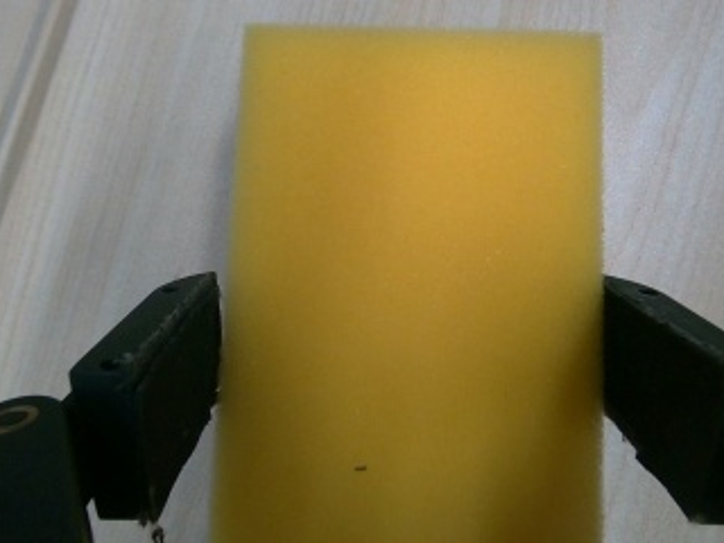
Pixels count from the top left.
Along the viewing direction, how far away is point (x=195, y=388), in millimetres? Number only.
82
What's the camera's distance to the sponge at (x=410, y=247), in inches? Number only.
3.2
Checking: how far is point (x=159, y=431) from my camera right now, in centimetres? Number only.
7.0
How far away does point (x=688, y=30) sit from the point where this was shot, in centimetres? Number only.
13.0
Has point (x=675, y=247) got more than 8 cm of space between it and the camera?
yep
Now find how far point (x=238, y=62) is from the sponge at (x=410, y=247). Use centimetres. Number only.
8.4
